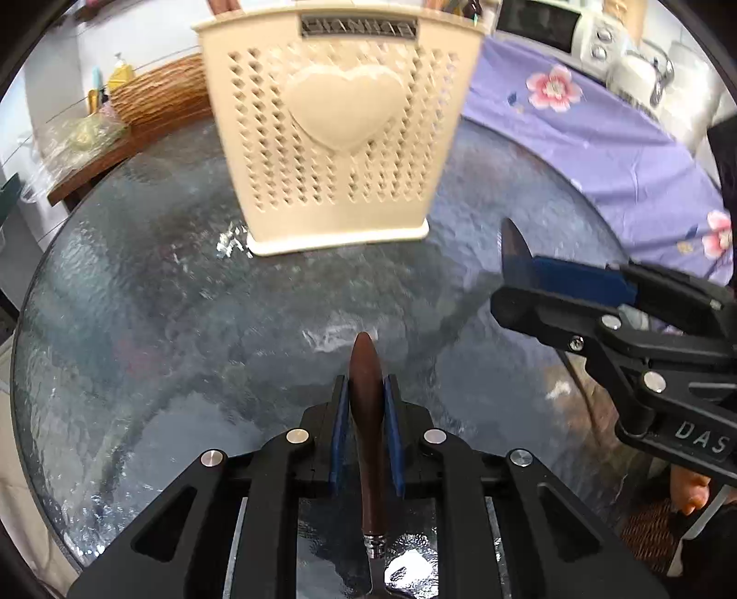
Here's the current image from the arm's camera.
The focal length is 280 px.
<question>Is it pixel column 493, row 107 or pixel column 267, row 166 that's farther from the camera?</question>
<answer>As for pixel column 493, row 107 and pixel column 267, row 166, the farther away is pixel column 493, row 107.</answer>
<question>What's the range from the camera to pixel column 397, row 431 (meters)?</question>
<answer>The estimated depth of pixel column 397, row 431 from the camera is 0.083 m.</answer>
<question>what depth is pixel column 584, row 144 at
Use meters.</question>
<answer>Looking through the camera, pixel column 584, row 144 is about 0.428 m away.</answer>
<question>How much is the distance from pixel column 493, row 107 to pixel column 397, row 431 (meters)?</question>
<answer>The vector from pixel column 493, row 107 to pixel column 397, row 431 has a length of 0.753 m.</answer>
